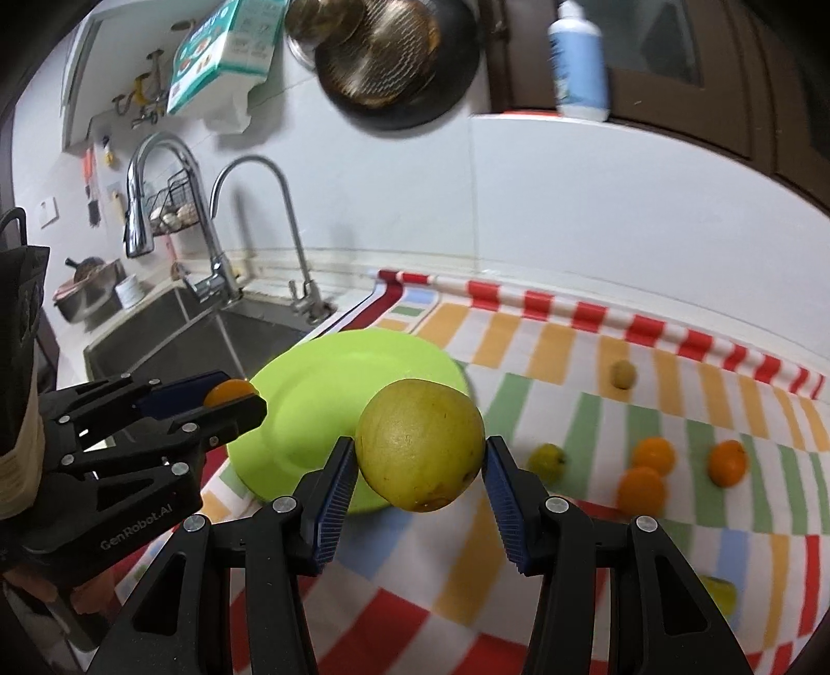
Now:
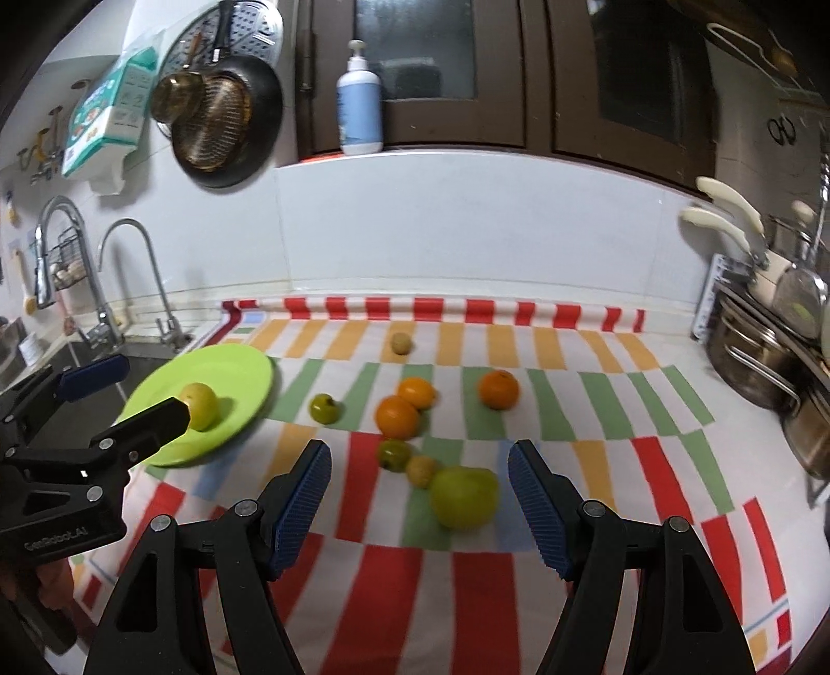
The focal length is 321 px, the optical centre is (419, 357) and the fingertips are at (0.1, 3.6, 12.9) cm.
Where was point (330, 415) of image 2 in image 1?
[558, 473]
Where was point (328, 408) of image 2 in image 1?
[557, 467]
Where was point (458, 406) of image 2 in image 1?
[688, 476]
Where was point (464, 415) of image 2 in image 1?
[693, 490]
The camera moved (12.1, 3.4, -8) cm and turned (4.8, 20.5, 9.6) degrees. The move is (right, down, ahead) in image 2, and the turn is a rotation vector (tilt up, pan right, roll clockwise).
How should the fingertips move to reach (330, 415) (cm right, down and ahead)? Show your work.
In image 1: (558, 473)
Lens distortion: too large to triangulate
Depth by eye ≈ 29.7 cm
Right of the camera ≈ -8.6 cm
Down from the camera ≈ 5.6 cm
Offset = (right, down, depth) - fingertips = (-8.6, 5.6, 29.7) - (0.1, 3.6, 12.9) = (-8.7, 2.0, 16.8) cm
Between the fingers? no
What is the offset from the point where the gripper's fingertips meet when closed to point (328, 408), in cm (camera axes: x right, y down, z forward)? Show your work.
In image 1: (557, 467)
Lens distortion: too large to triangulate
Depth by eye ≈ 29.5 cm
Right of the camera ≈ -8.7 cm
Down from the camera ≈ 4.9 cm
Offset = (right, down, depth) - fingertips = (-8.7, 4.9, 29.5) - (0.1, 3.6, 12.9) = (-8.8, 1.3, 16.6) cm
Between the fingers? no
